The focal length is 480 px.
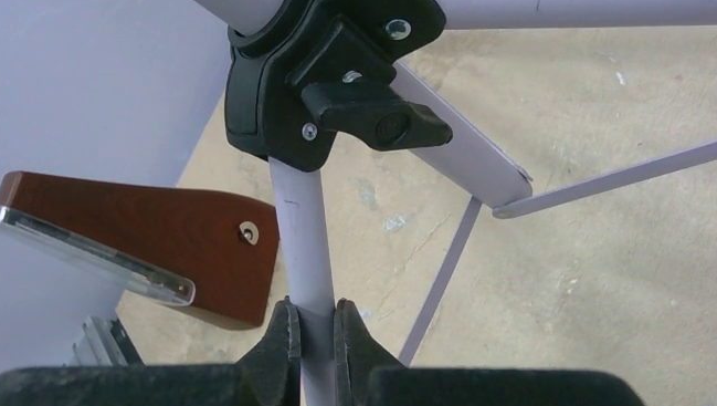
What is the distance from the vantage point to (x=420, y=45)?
11.4cm

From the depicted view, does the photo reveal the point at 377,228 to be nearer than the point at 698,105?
No

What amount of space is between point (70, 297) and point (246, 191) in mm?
286

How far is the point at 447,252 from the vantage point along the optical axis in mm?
307

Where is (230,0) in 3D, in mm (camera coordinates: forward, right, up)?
(103, -28, 44)

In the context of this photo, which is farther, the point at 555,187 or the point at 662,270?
the point at 555,187

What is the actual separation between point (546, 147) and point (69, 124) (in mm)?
471

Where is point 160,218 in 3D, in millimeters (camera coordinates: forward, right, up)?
(338, -143, -11)

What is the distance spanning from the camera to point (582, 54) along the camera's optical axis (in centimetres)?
29.2

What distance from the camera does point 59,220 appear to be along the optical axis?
29.5cm

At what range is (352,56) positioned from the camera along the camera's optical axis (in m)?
0.11

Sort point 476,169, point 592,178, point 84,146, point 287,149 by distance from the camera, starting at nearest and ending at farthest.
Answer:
point 287,149 < point 476,169 < point 592,178 < point 84,146

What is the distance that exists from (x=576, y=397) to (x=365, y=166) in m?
0.35

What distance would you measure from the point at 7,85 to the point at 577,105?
50.4cm

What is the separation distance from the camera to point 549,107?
295 mm

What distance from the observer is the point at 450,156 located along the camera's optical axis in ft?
0.56

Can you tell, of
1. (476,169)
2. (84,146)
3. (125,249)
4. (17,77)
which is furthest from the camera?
(84,146)

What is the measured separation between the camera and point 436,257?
0.31 meters

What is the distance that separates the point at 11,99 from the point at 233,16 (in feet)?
1.55

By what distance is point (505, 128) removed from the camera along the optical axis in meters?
0.31

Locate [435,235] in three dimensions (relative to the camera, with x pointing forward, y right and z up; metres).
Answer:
(0.316, 0.050, -0.021)

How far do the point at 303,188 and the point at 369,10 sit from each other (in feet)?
0.15

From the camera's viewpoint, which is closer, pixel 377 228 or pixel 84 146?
pixel 377 228
